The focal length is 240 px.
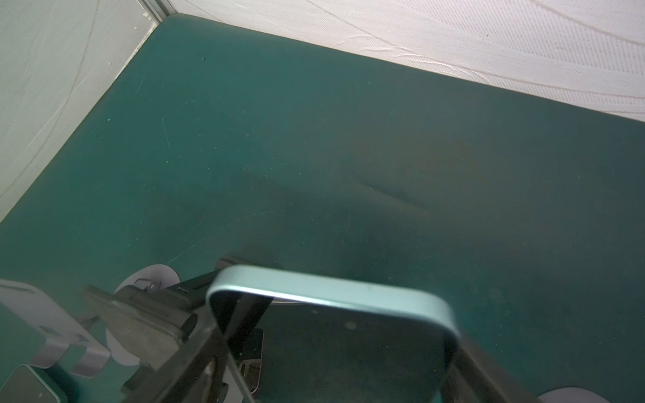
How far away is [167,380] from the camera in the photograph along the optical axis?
0.06 meters

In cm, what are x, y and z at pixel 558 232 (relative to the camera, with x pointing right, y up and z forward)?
(21.8, -2.7, 21.2)

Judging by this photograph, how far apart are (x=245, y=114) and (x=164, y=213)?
0.491 ft

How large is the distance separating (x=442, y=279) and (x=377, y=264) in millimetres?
59

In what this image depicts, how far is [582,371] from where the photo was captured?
180 millimetres

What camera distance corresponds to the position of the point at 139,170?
30.8 centimetres

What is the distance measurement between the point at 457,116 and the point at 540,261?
0.16 m

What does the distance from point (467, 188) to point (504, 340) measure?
0.13 m

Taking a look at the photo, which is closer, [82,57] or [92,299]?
[92,299]

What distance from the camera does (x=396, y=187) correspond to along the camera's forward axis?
248 millimetres

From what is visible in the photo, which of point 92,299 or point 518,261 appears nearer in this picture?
point 92,299

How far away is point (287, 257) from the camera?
24.4 cm

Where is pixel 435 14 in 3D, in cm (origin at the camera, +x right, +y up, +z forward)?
(12.4, 19.1, 24.5)

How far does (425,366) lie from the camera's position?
6.6 centimetres

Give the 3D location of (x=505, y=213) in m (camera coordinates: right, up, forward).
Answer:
(0.178, -0.011, 0.223)

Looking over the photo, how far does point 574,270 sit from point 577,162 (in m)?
0.10

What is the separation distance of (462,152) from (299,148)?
181mm

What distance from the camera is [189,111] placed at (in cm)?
32.7

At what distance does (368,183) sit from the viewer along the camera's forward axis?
0.835 feet

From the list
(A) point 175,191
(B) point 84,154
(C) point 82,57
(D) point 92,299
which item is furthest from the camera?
(C) point 82,57

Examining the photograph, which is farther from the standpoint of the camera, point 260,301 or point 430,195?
point 430,195

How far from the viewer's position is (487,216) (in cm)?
22.6

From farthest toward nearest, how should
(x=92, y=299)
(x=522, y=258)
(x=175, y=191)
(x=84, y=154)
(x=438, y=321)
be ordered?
1. (x=84, y=154)
2. (x=175, y=191)
3. (x=522, y=258)
4. (x=92, y=299)
5. (x=438, y=321)
